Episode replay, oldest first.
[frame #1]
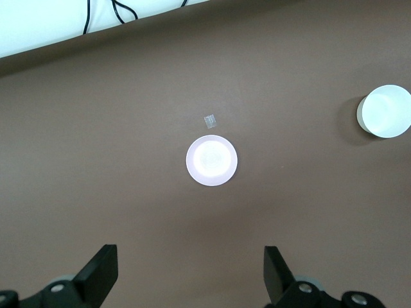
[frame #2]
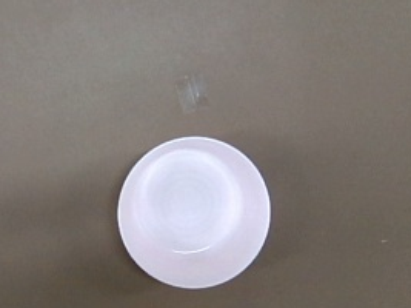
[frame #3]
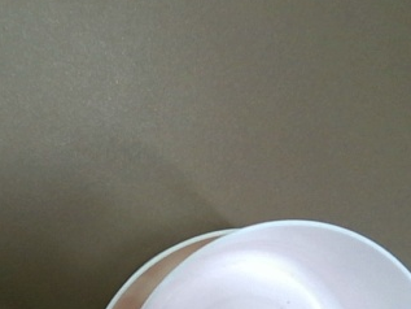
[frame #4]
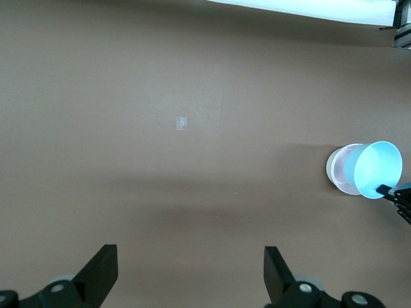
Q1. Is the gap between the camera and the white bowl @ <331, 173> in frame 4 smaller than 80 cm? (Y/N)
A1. Y

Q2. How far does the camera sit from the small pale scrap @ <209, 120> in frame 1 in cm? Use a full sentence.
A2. The estimated depth of the small pale scrap @ <209, 120> in frame 1 from the camera is 61.4 cm.

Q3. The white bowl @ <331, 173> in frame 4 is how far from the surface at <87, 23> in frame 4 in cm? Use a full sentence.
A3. distance from the surface at <87, 23> in frame 4 to the white bowl @ <331, 173> in frame 4 is roughly 65.1 cm

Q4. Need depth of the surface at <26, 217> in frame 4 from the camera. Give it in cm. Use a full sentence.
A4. The surface at <26, 217> in frame 4 lies at roughly 57.3 cm from the camera.

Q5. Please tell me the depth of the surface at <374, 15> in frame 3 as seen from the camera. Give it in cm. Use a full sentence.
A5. The surface at <374, 15> in frame 3 appears at a camera distance of 24.9 cm.

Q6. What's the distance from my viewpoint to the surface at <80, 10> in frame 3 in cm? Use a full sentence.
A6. The picture puts the surface at <80, 10> in frame 3 at a depth of 21.4 cm.

